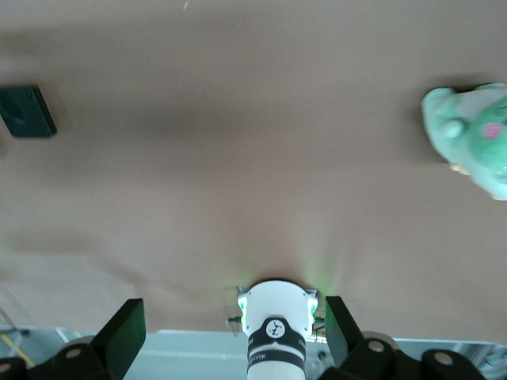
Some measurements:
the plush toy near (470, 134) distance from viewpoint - 0.342 m.
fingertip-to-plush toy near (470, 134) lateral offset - 0.255 m right.
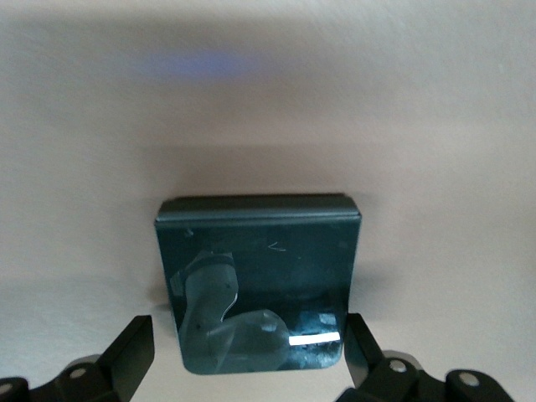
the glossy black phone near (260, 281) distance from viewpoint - 0.125 m.
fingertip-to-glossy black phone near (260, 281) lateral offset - 0.007 m right.
